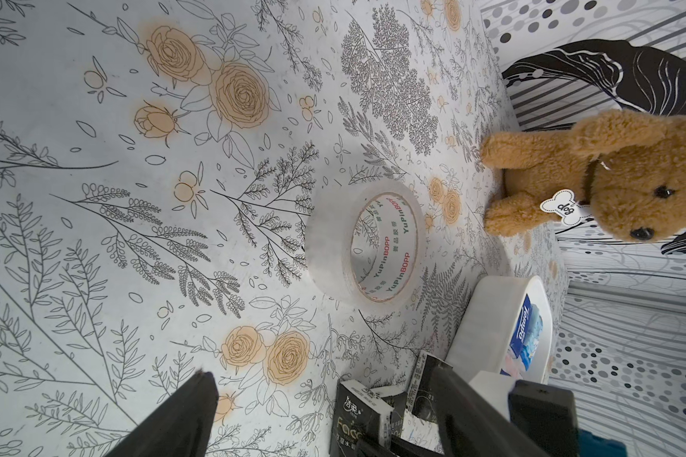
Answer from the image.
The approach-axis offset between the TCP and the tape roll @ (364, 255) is 0.15 meters.
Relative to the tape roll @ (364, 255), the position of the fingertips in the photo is lower.
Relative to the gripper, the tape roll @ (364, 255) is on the right.
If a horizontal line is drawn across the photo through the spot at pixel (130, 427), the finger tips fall above it.
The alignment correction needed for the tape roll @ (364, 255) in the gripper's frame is 0.04 meters to the right and 0.04 meters down.
